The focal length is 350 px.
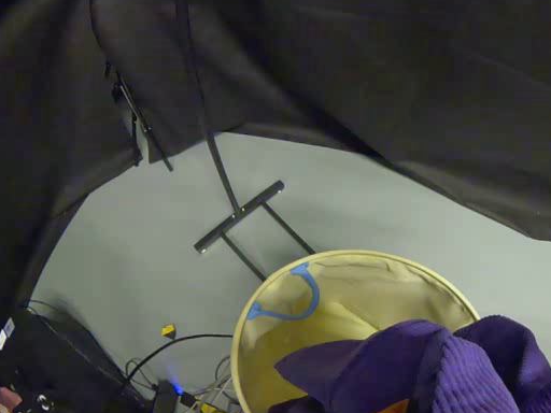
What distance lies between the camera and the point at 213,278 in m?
0.810

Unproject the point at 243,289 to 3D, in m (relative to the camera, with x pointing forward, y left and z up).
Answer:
(0.791, 0.083, -0.213)

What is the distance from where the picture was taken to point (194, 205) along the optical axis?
0.888 metres

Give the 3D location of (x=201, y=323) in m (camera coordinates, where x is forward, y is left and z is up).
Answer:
(0.770, 0.195, -0.294)

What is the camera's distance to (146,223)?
0.887 meters

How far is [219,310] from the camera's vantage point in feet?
2.552

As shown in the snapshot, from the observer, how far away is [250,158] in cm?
94.6

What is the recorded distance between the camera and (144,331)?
2.543ft

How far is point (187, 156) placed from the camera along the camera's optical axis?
953 mm

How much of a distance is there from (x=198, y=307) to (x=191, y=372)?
177 millimetres

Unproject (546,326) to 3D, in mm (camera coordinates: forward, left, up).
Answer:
(685, -731, -390)

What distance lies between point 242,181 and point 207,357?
1.635ft

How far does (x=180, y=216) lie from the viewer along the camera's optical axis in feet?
2.893

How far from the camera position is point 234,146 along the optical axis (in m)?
0.963

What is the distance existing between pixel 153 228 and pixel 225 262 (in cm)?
23.2
